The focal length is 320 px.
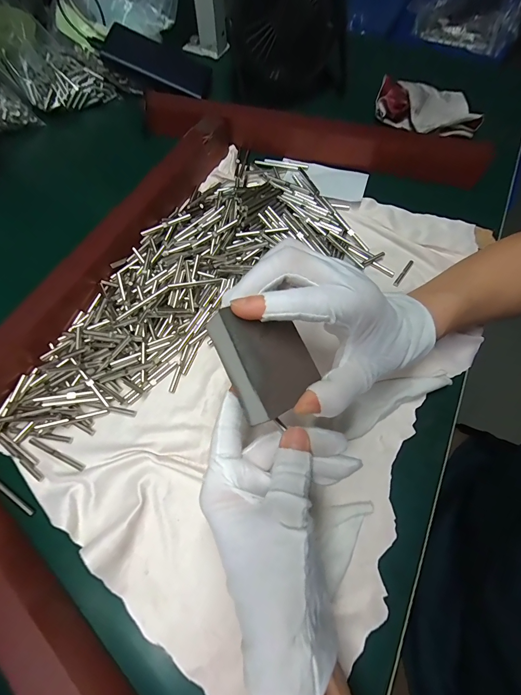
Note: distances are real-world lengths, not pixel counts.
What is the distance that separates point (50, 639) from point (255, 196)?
39.1 cm

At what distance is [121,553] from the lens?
9.04 inches

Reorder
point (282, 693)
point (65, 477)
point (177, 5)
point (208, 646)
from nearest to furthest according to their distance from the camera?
point (282, 693) < point (208, 646) < point (65, 477) < point (177, 5)

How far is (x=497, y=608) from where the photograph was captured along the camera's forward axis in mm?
201

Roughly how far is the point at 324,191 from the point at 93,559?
393 millimetres

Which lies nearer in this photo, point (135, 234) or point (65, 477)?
point (65, 477)

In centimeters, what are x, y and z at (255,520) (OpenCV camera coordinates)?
(-0.3, 8.8, 16.2)

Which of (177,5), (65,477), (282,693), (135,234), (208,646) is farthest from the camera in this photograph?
(177,5)

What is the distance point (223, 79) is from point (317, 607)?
60.1 cm

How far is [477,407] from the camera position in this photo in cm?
62.0

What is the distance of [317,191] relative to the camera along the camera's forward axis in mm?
354

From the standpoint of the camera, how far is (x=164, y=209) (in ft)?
1.13

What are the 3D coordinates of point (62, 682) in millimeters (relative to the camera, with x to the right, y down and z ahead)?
(-111, 187, 179)

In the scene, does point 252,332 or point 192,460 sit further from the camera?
point 192,460

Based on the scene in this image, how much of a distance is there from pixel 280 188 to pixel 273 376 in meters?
0.26

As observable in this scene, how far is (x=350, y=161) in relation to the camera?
0.38m

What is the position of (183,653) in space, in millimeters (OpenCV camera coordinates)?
(-51, 204, 212)

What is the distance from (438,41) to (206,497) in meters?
1.49

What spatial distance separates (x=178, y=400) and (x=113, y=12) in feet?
1.69

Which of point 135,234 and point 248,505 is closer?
point 248,505

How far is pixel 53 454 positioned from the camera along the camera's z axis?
0.860ft

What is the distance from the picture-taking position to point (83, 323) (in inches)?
11.34

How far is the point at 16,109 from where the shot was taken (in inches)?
15.42
